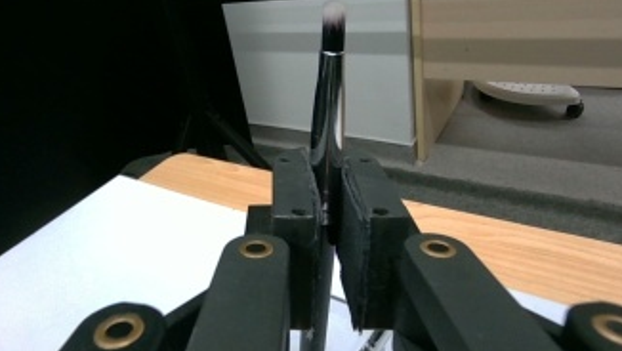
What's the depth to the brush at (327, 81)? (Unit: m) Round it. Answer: 0.10 m
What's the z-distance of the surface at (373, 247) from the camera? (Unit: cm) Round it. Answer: 8 cm
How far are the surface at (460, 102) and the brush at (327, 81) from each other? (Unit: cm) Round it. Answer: 191 cm
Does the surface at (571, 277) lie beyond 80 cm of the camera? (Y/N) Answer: N
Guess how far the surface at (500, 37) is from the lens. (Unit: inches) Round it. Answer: 47 in
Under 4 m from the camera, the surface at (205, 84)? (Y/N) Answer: Y
